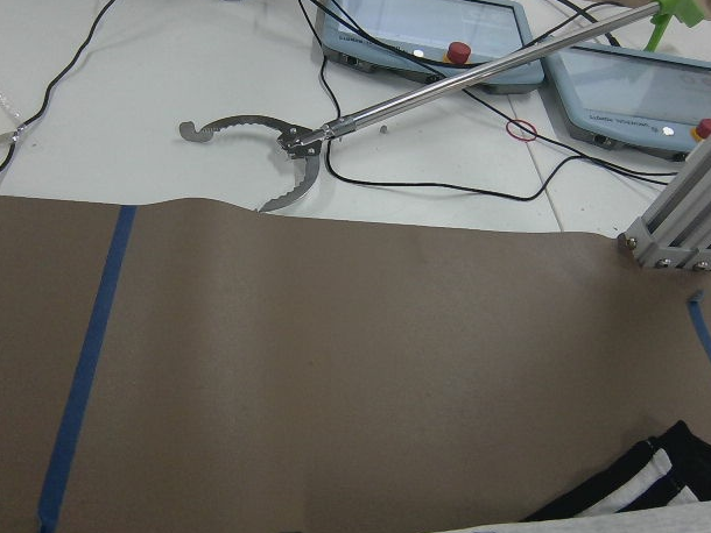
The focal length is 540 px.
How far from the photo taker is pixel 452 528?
0.885 feet

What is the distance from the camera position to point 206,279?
33.8cm

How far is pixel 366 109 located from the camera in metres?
0.598

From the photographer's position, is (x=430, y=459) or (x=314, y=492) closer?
(x=314, y=492)

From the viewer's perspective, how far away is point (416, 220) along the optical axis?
0.558 meters

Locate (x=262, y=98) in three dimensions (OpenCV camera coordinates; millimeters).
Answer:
(-110, -200, 643)

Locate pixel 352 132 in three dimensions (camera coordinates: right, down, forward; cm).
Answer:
(-0.3, -14.7, 59.3)

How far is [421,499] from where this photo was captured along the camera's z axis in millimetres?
276

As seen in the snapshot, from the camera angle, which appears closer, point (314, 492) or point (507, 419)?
point (314, 492)

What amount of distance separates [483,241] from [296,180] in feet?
0.763

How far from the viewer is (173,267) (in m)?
0.339

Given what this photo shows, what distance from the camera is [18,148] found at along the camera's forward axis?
0.527 metres

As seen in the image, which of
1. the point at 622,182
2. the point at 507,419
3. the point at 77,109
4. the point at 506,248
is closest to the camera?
the point at 507,419

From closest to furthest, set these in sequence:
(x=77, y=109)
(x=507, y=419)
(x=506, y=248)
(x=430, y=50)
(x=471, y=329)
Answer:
1. (x=507, y=419)
2. (x=471, y=329)
3. (x=506, y=248)
4. (x=77, y=109)
5. (x=430, y=50)

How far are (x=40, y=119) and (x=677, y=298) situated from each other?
0.610 metres

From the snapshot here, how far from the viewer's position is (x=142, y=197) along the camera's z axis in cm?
51.4

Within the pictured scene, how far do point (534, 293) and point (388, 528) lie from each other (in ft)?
0.626

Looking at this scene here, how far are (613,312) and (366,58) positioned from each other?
46.0 centimetres

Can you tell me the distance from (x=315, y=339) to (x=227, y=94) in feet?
1.360

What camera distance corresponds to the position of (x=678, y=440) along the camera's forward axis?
0.316 metres

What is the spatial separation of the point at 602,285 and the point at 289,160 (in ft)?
1.103

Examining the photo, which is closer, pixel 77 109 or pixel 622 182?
pixel 77 109

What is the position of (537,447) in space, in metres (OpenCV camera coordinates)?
(0.103, 0.102, 0.306)
